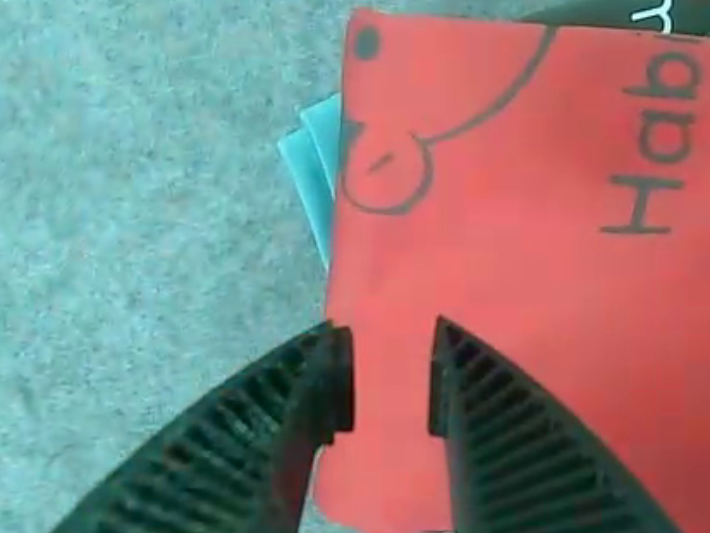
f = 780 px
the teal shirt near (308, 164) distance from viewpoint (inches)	10.0
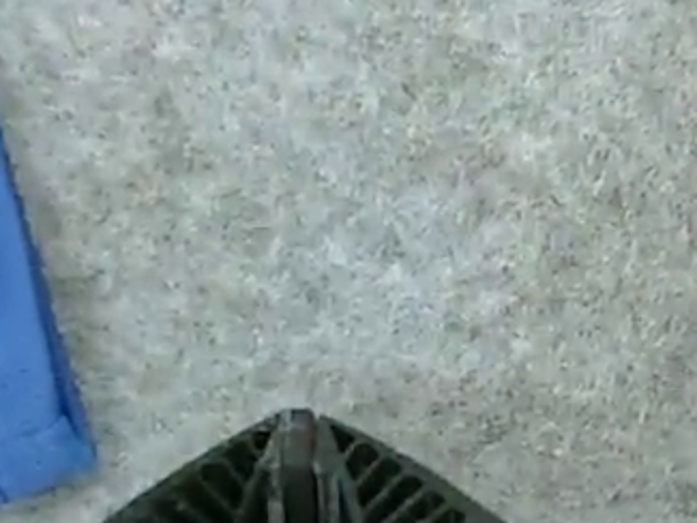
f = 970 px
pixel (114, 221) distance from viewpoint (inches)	5.6
